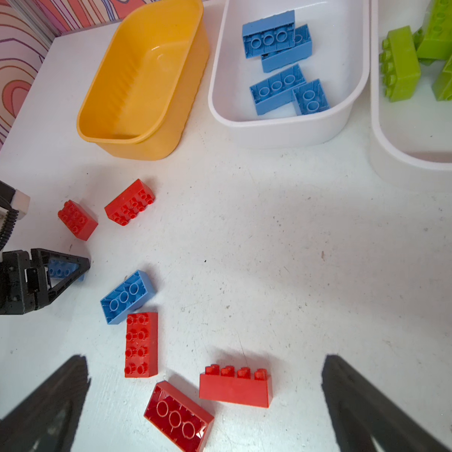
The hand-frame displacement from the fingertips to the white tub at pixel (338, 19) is 0.188m right, 0.165m up and 0.358m forward.
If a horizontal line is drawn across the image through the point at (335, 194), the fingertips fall below it.
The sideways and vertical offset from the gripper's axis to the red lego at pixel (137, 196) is 0.086m left and 0.038m down.
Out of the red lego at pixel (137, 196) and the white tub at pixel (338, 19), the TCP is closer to the red lego.
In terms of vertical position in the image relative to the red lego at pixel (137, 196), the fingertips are further down.
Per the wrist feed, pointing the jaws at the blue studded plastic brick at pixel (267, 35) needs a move up.
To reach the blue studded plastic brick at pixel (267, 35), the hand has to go right.
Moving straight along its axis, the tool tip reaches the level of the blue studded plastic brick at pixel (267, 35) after 0.319m.
